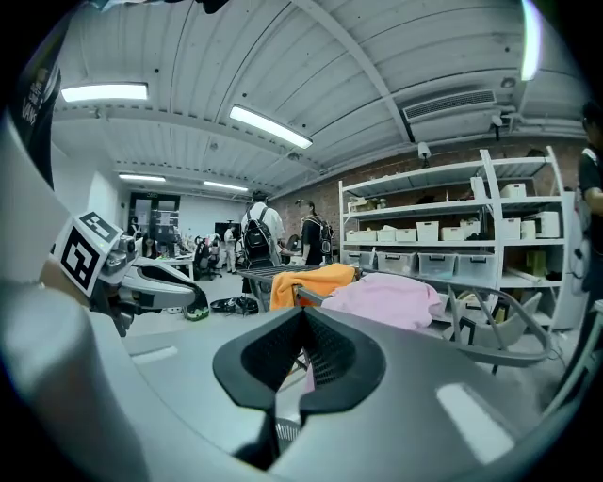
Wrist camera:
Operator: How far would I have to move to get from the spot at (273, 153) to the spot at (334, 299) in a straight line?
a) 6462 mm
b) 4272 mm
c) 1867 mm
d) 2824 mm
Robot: d
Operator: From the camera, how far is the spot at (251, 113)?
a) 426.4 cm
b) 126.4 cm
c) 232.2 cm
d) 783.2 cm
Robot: b
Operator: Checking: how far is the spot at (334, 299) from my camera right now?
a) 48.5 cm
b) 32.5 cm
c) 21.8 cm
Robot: b
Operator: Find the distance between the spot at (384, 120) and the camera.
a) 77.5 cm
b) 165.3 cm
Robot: b
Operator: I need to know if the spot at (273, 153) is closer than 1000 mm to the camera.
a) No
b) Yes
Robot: a
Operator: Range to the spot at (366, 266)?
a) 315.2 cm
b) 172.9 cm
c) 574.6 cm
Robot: b
